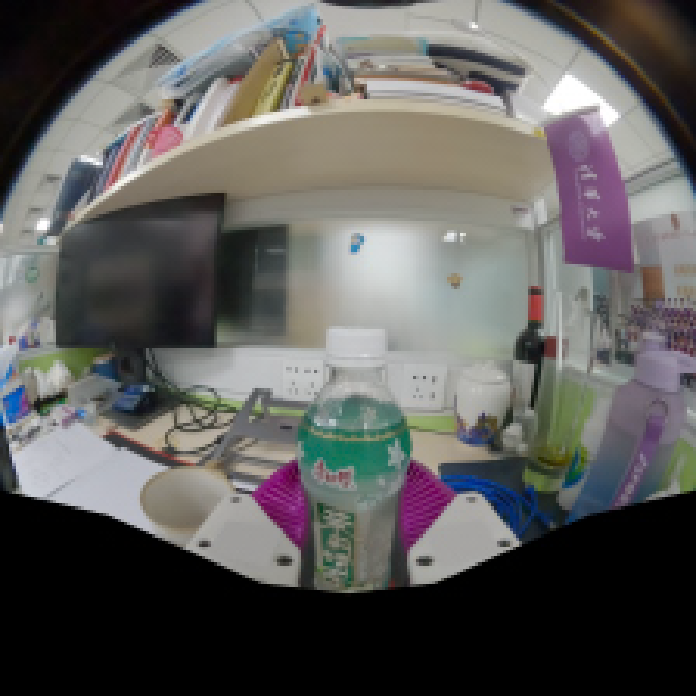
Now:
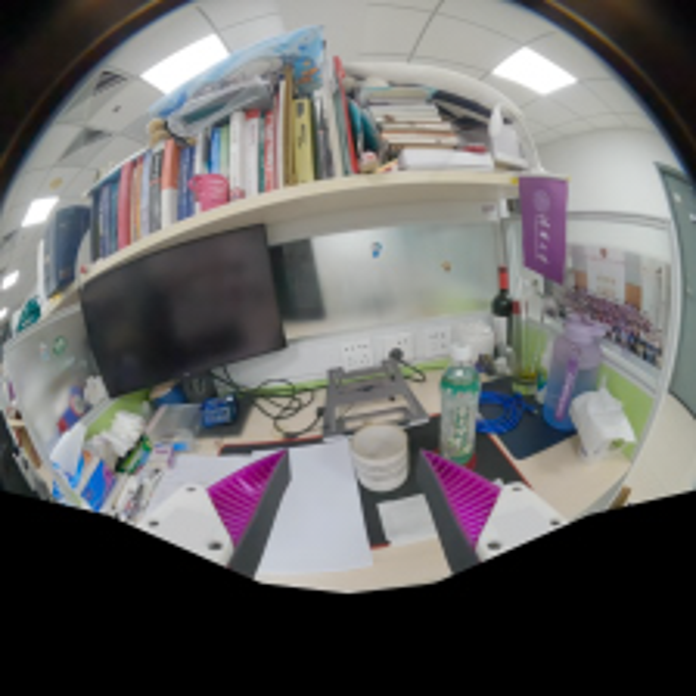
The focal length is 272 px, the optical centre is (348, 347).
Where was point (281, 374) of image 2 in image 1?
[212, 382]
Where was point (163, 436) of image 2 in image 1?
[79, 400]
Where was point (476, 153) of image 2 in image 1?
[477, 91]
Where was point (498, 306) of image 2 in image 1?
[524, 347]
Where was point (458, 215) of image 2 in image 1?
[477, 213]
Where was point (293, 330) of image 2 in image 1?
[238, 333]
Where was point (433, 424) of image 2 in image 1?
hidden
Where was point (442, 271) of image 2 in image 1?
[448, 288]
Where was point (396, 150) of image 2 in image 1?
[367, 91]
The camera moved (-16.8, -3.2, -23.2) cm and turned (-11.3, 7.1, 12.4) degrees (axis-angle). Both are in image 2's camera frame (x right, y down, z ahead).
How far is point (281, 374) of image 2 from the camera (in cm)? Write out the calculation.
Same point in image 1: (212, 382)
Lens distortion: too large to triangulate
Depth by eye ≈ 75.2 cm
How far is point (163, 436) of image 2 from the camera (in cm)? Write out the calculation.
Same point in image 1: (79, 400)
Lens distortion: too large to triangulate
Depth by eye ≈ 55.2 cm
